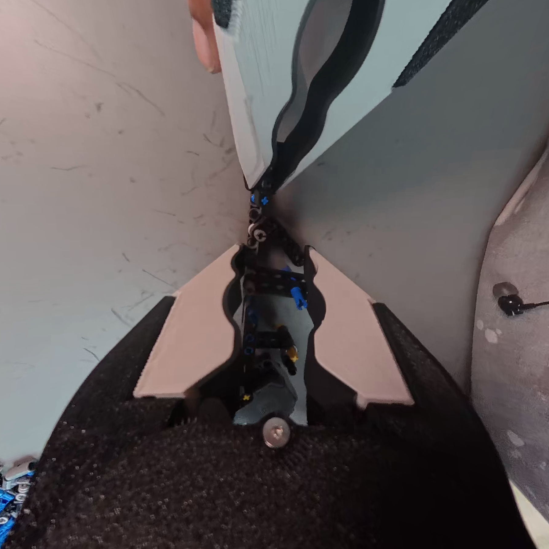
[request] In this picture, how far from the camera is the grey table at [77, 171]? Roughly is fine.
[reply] About 5 inches.
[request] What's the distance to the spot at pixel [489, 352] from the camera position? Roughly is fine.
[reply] 7 inches or so.
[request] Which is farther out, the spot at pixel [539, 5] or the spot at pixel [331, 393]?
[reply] The spot at pixel [539, 5] is more distant.
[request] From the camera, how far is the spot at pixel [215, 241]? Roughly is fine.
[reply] The depth is 6 inches.
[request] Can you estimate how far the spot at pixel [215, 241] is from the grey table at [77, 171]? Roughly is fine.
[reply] Looks like 3 inches.
